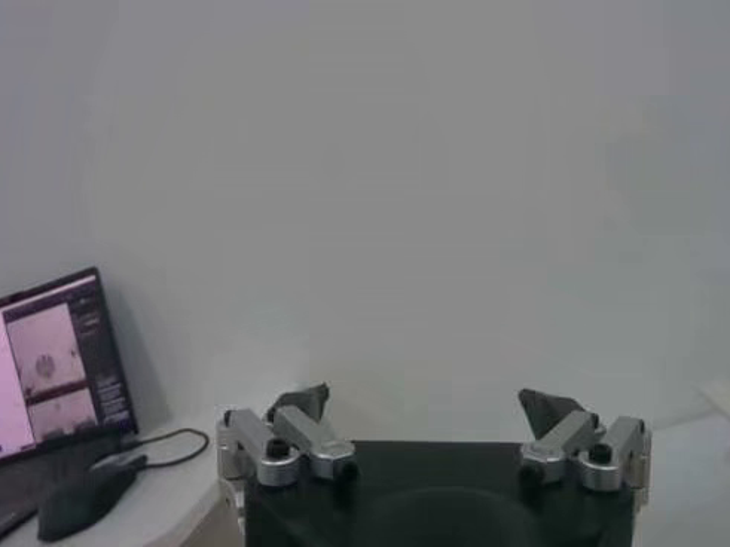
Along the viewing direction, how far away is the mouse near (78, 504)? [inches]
19.0 inches
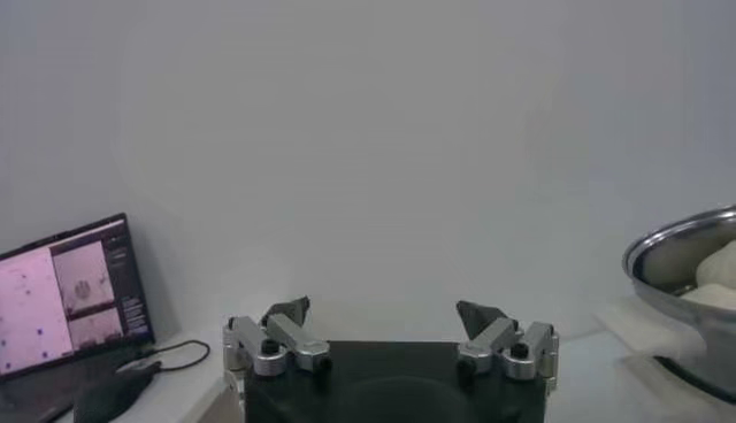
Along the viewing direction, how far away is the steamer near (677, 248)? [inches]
16.2 inches
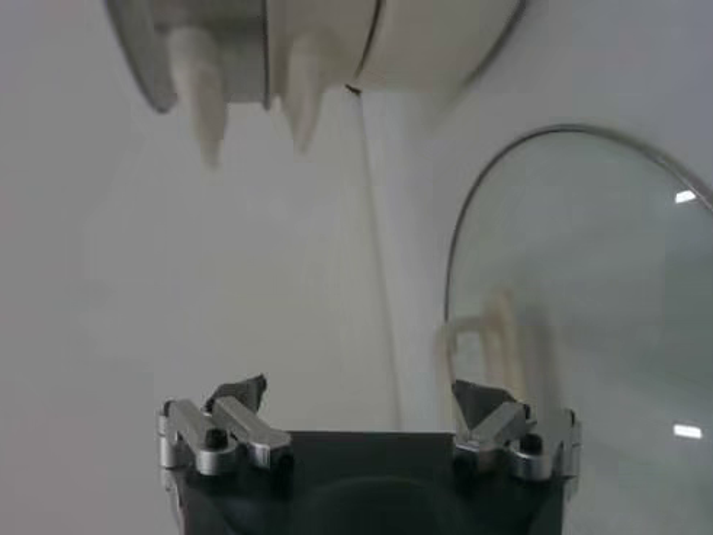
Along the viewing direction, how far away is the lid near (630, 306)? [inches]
8.8 inches
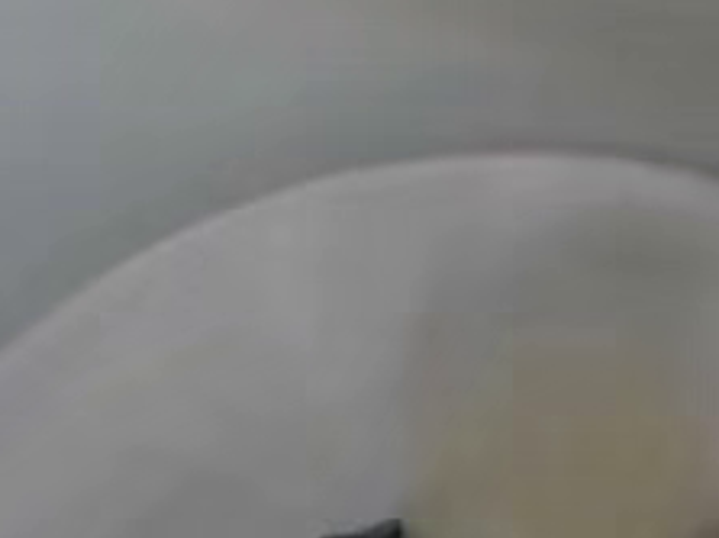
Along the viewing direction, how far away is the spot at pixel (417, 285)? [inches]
8.8 inches
